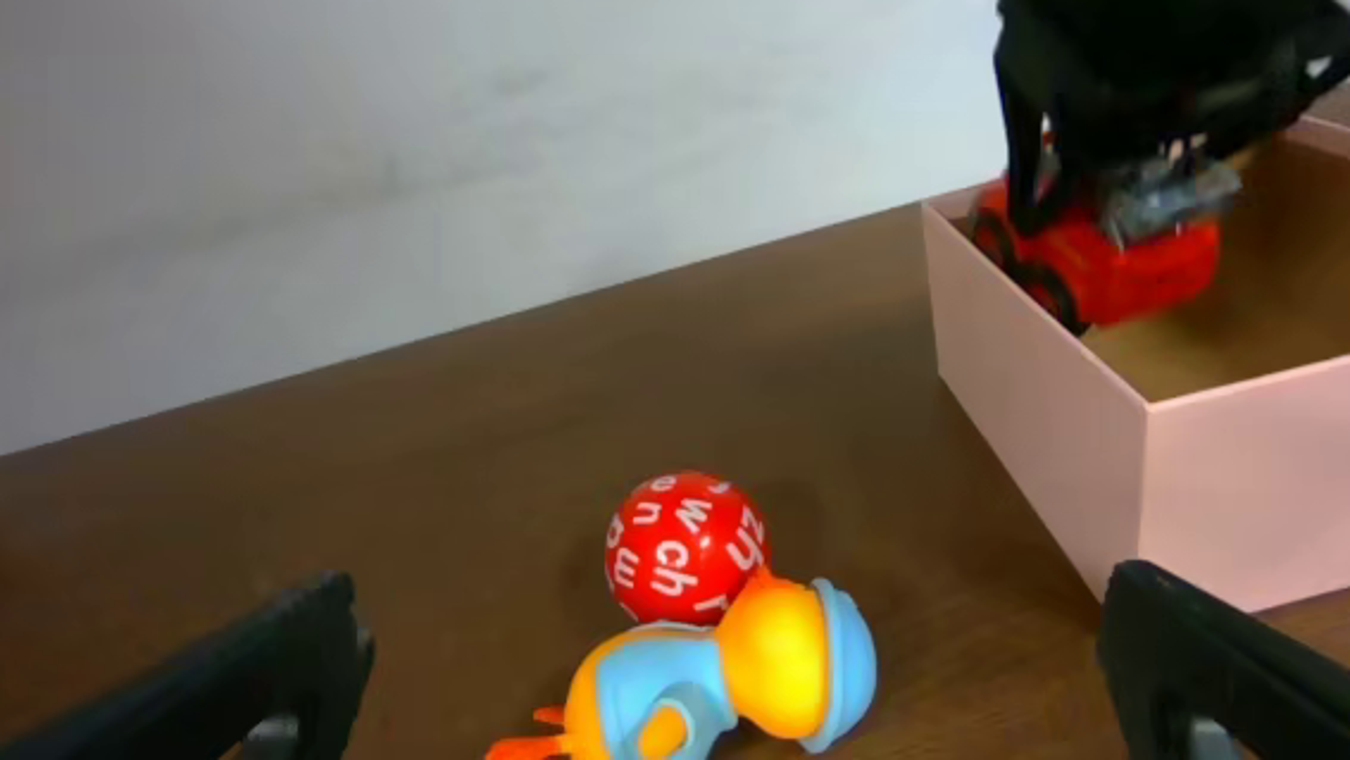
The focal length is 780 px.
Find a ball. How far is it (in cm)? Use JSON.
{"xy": [686, 546], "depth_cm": 28.7}
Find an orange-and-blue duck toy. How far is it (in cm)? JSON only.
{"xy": [777, 668], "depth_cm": 24.5}
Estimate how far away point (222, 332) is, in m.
0.603
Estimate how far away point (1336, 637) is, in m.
0.252
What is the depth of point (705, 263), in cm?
63.9
